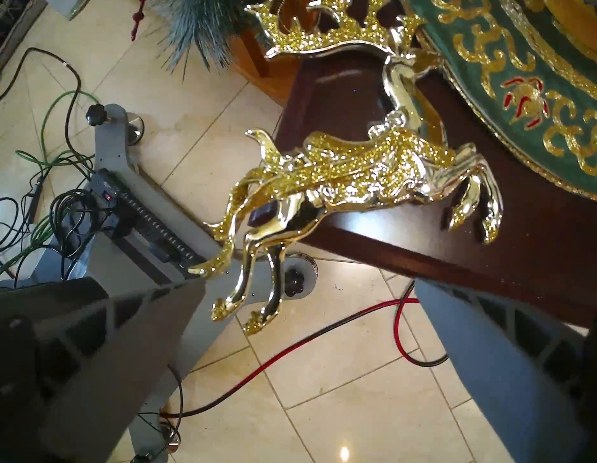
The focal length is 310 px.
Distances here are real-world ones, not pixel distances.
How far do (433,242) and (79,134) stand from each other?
44.50 inches

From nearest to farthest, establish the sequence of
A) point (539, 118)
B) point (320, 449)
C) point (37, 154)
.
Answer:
point (539, 118) < point (320, 449) < point (37, 154)

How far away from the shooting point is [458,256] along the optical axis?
0.436ft

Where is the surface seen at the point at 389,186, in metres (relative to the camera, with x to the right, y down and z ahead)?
(0.037, -0.017, 0.122)

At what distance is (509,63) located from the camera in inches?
4.88

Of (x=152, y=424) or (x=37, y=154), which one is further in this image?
(x=37, y=154)

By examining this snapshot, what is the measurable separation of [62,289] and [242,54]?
0.597 metres

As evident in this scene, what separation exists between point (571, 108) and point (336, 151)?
0.391 feet

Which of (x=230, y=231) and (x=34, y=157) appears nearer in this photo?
(x=230, y=231)

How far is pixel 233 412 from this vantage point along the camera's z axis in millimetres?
867

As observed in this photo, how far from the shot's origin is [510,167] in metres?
0.130

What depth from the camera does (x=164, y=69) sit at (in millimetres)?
874

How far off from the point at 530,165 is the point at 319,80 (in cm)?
10.5

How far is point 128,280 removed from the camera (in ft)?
2.347

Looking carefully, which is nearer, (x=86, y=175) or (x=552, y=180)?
(x=552, y=180)

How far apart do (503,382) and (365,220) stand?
0.082 metres

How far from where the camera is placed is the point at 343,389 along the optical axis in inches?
32.70

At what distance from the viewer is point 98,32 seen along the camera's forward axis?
90.5 centimetres

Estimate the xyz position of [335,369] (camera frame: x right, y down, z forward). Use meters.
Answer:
(0.097, 0.370, 0.832)

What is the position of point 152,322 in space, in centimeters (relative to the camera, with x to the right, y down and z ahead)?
(-3.9, 2.5, 8.3)

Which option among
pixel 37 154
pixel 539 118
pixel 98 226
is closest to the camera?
pixel 539 118

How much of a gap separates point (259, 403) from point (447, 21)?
947mm

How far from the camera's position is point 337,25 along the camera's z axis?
128 millimetres
